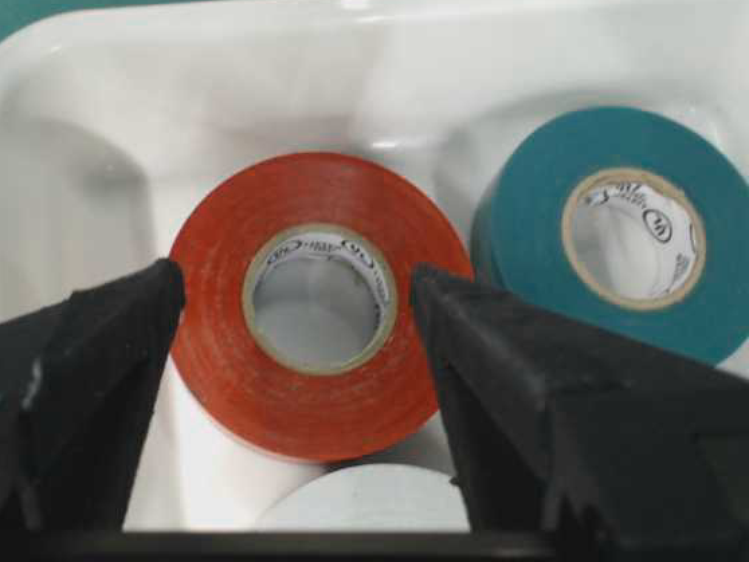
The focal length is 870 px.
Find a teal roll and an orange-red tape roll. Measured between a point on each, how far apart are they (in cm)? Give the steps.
Teal roll: at (615, 234), depth ≈ 23.3 cm
Orange-red tape roll: at (317, 299), depth ≈ 22.1 cm
Difference across the image ≈ 8.1 cm
Depth difference = 23.3 − 22.1 = 1.2 cm
Total distance = √(difference across the image² + depth difference²) = √(8.1² + 1.2²) = 8.2 cm
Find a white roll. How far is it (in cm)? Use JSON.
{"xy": [360, 503], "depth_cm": 18.8}
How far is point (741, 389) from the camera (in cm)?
8.9
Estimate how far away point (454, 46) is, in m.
0.21
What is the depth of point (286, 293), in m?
0.22
